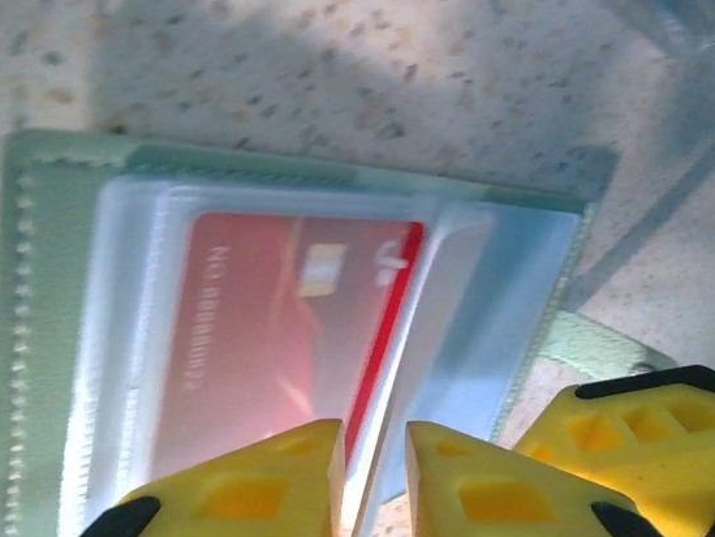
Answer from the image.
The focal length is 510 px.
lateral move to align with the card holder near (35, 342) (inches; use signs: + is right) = -2.1
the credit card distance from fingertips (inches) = 1.1
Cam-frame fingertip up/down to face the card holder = up
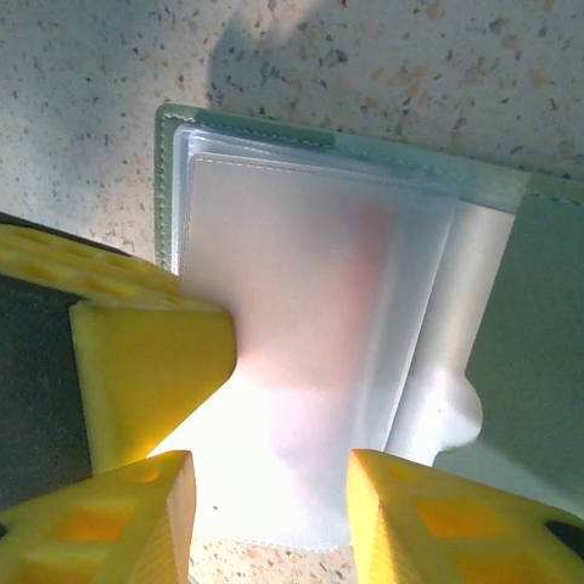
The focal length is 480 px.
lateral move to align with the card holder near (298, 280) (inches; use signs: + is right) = 0.2
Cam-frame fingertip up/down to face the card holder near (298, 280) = up
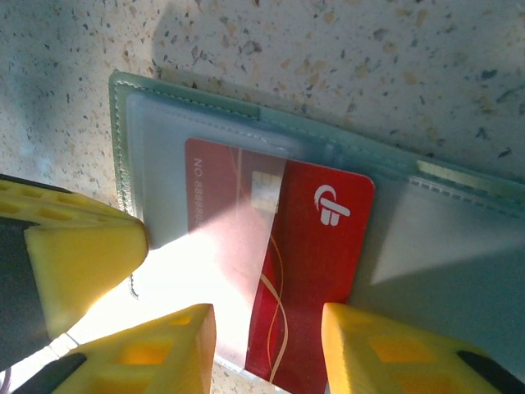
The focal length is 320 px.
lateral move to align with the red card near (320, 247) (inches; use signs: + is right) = 0.5
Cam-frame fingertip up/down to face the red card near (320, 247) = up
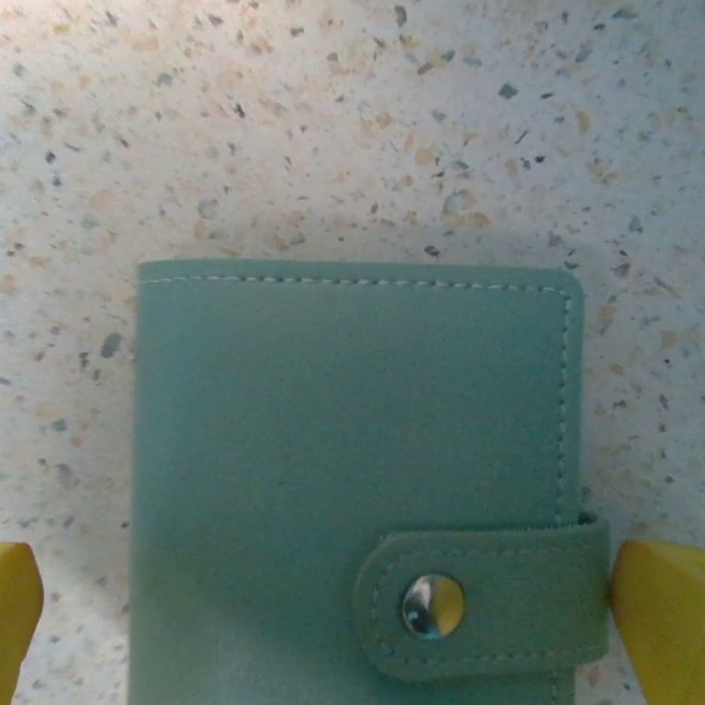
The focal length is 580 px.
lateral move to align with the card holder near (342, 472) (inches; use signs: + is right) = 0.1
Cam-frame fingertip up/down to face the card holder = up
